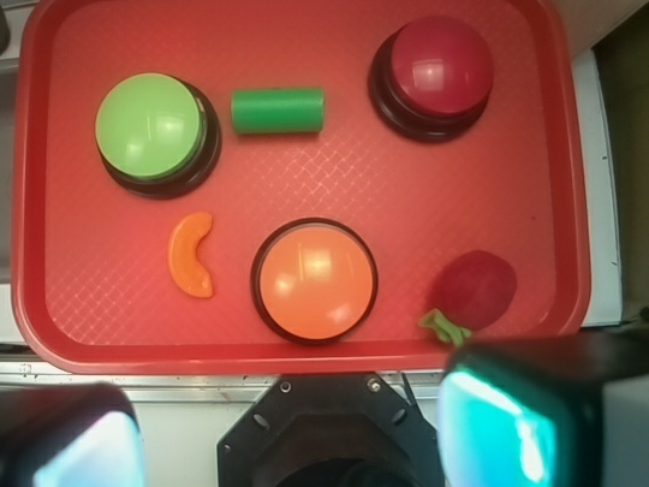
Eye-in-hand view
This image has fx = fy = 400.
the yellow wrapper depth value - Yellow wrapper not found
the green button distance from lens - 25.2 centimetres
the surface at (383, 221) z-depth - 29.7 centimetres
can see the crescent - Yes
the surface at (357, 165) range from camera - 29.9 centimetres
